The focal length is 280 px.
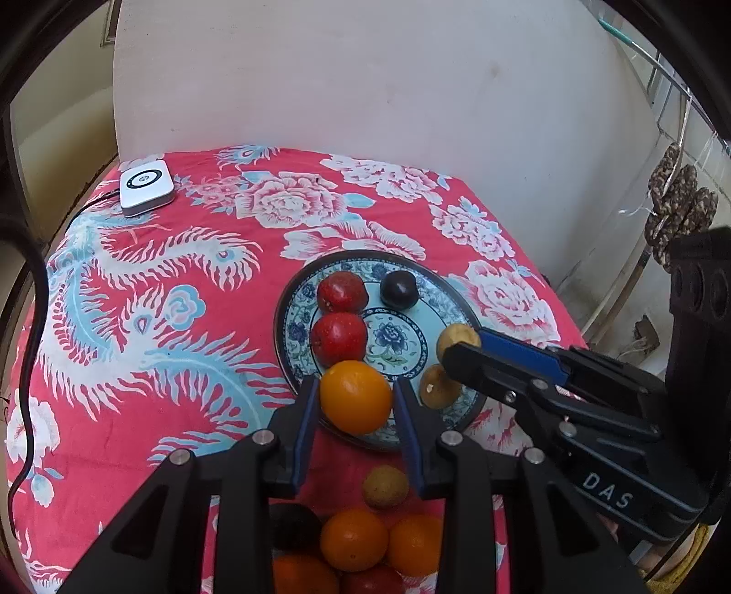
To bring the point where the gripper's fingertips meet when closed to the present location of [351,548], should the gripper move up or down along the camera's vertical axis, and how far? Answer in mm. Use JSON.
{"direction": "down", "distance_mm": 61}

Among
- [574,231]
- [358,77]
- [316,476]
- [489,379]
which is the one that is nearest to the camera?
[489,379]

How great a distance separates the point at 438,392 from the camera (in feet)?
0.48

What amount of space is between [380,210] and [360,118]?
0.519 ft

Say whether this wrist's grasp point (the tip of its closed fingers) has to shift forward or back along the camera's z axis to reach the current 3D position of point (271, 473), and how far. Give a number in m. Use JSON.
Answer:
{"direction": "back", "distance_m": 0.063}

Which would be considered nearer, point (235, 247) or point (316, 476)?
point (316, 476)

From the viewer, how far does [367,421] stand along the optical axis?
0.362ft

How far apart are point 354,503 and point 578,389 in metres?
0.13

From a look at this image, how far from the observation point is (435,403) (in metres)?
0.15

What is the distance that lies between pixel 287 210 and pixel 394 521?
0.26 m

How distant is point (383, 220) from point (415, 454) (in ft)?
0.80

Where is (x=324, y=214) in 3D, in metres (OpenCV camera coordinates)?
(-0.027, -0.095, 0.258)

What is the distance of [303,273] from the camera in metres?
0.18

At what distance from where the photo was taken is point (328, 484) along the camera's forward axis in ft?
0.40

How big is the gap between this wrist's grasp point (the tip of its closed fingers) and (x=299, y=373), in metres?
0.03

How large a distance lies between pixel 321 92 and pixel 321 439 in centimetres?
37.2

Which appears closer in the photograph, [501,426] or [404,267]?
[501,426]

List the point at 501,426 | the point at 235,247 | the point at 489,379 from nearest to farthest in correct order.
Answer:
the point at 489,379 < the point at 501,426 < the point at 235,247

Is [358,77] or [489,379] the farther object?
[358,77]

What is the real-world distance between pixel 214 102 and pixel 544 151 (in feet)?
1.92

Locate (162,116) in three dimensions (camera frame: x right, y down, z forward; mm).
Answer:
(-238, -246, 223)

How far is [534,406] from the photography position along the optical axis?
8.3 centimetres

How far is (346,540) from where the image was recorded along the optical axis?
0.279 ft

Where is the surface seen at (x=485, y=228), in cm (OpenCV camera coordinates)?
(18.4, -11.7, 34.4)

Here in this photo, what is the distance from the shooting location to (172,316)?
0.504 feet

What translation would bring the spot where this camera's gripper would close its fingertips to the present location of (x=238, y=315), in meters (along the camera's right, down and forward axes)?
(-0.073, -0.033, 0.038)

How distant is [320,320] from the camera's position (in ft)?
0.49
